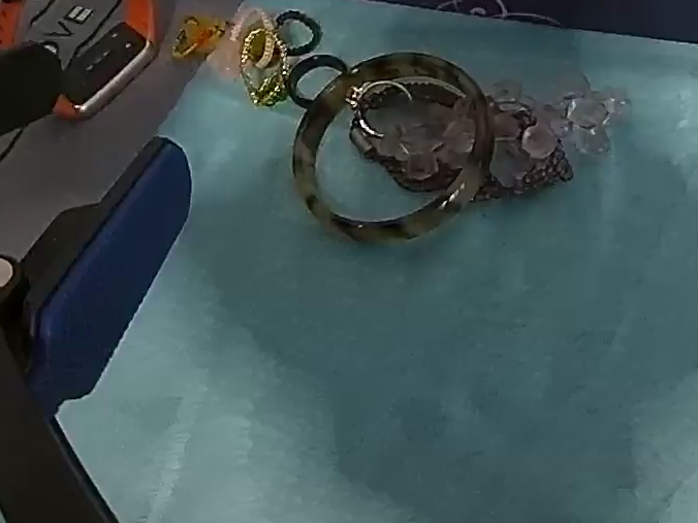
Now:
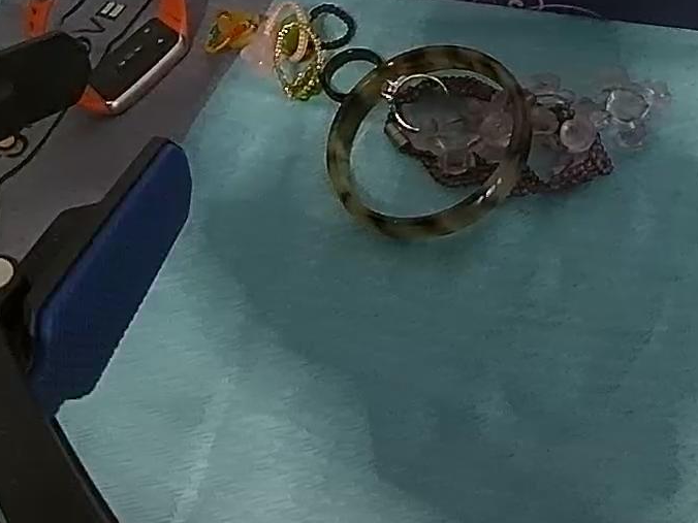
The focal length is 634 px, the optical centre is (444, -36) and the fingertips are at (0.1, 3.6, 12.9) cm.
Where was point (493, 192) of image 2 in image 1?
[457, 196]
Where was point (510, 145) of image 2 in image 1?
[473, 151]
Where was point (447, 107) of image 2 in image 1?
[411, 113]
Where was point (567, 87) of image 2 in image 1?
[528, 94]
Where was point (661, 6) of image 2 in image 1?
[621, 16]
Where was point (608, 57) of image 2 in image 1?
[569, 65]
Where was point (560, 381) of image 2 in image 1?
[524, 381]
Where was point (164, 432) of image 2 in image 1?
[136, 433]
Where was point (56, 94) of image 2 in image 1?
[33, 105]
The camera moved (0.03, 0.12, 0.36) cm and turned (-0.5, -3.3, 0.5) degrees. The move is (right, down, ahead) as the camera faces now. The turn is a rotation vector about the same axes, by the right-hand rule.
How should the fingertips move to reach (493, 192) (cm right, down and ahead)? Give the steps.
In image 1: (457, 196)
Lens distortion: small
Without the rotation = (457, 196) rotated by (0.5, 3.3, -0.5) degrees = (496, 190)
Parallax in x = 496 - 493 = 3 px, too small to triangulate
Estimated depth ≈ 15.7 cm
Right of the camera ≈ 1.3 cm
Down from the camera ≈ 5.9 cm
From the fingertips = (right, down, depth) - fingertips = (1.3, 5.9, 15.7) - (0.1, 3.6, 12.9) = (1.2, 2.3, 2.8) cm
If I closed now, would that point be between the fingertips? no
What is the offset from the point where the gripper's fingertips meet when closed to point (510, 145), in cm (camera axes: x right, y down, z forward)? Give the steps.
In image 1: (473, 151)
Lens distortion: small
Without the rotation = (473, 151) rotated by (0.5, 3.3, -0.5) degrees = (511, 145)
Parallax in x = 511 - 510 = 1 px, too small to triangulate
Estimated depth ≈ 16.5 cm
Right of the camera ≈ 1.8 cm
Down from the camera ≈ 4.9 cm
From the fingertips = (right, down, depth) - fingertips = (1.8, 4.9, 16.5) - (0.1, 3.6, 12.9) = (1.7, 1.3, 3.6) cm
If I closed now, would that point be between the fingertips? no
